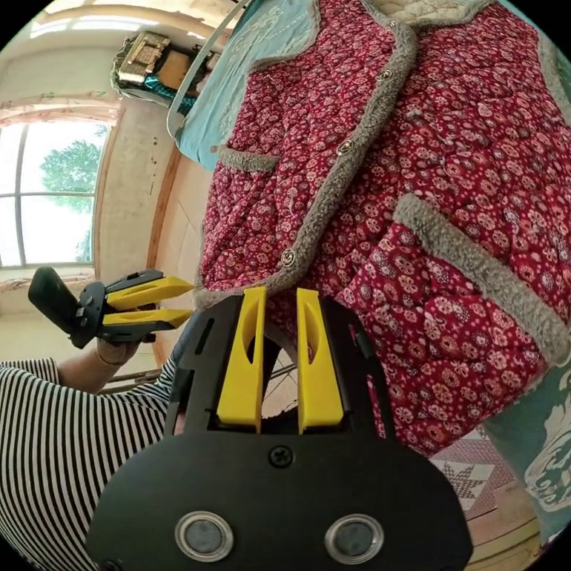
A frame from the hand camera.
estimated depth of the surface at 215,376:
0.2 feet
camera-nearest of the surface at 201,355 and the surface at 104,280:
the surface at 201,355
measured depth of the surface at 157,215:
8.3 feet
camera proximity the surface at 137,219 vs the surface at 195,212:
the surface at 195,212
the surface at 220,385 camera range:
0.2 feet
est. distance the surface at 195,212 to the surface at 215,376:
6.8 feet
